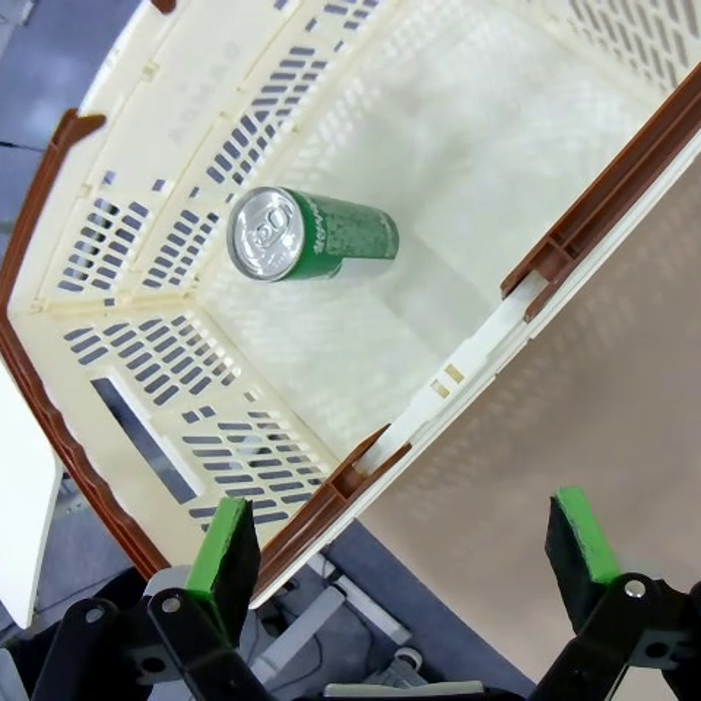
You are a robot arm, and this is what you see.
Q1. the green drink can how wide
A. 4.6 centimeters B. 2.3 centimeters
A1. A. 4.6 centimeters

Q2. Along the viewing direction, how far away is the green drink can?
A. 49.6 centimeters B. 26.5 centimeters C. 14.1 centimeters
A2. B. 26.5 centimeters

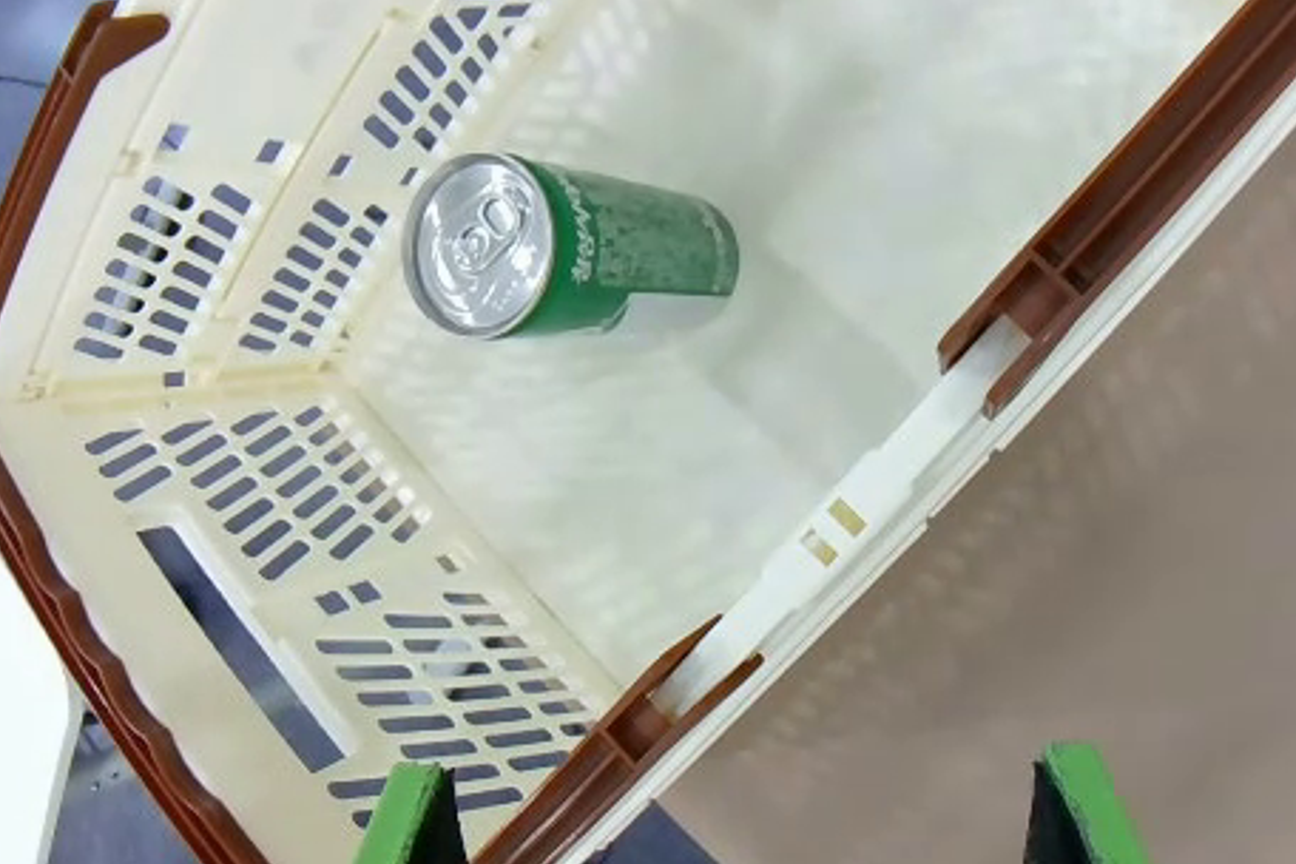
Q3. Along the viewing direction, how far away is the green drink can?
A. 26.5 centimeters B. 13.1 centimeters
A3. A. 26.5 centimeters

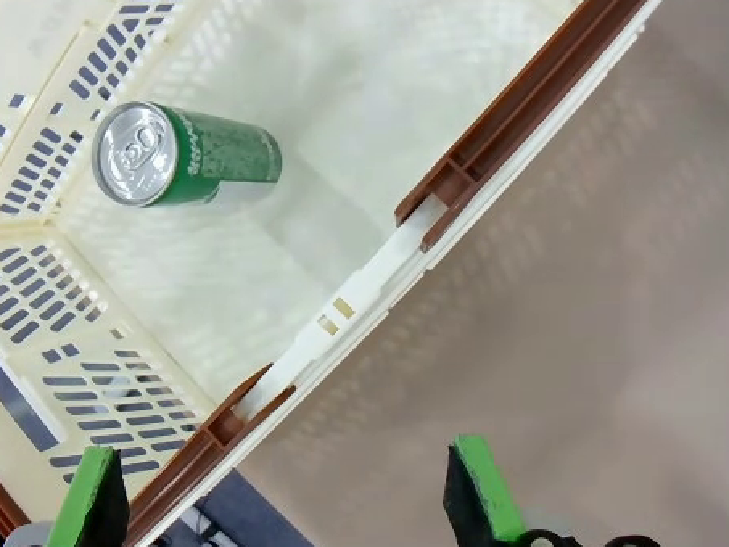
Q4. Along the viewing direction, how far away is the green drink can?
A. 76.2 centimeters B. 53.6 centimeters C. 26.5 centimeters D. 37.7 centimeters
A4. C. 26.5 centimeters

